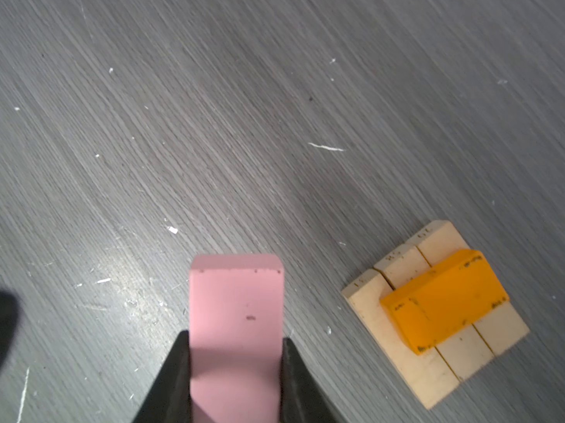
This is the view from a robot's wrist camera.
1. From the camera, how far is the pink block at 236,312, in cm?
roughly 7.8 cm
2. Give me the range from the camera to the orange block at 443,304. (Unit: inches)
roughly 5.5 in
